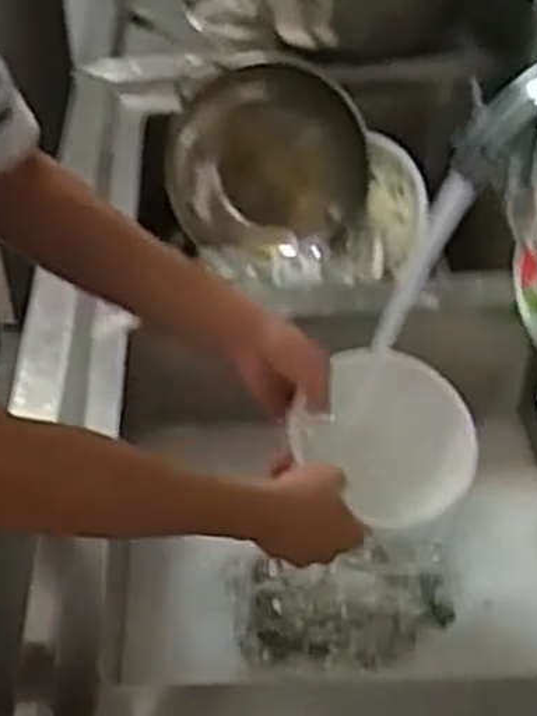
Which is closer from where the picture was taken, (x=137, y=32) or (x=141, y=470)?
(x=141, y=470)

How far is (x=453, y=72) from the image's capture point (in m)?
1.259

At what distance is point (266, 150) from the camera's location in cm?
130.1

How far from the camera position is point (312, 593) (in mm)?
881

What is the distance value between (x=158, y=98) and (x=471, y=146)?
74.7 centimetres

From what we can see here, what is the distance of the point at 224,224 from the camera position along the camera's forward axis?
1232 mm

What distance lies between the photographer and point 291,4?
4.236 ft

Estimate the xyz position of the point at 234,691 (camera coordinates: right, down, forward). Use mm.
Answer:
(-22, 219, 628)

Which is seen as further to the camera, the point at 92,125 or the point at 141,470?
the point at 92,125

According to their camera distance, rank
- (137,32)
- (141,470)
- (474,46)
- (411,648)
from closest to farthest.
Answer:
(141,470)
(411,648)
(474,46)
(137,32)

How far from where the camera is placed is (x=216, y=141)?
1.287 m

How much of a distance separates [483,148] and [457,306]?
34.8 cm

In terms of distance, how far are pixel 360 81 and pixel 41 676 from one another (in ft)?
2.816

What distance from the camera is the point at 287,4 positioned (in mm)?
1298

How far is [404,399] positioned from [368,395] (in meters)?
0.029

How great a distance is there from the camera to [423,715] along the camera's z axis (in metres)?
0.613

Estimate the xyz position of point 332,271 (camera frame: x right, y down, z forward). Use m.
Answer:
(0.069, -0.094, 1.105)

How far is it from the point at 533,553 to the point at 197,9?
0.934 meters

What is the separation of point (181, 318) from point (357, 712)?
32.6 centimetres

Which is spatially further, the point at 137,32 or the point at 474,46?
the point at 137,32

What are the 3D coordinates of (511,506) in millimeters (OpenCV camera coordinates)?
(234, 145, 959)

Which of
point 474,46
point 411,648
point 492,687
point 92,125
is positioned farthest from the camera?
point 92,125

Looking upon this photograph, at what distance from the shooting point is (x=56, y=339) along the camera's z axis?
2.882ft
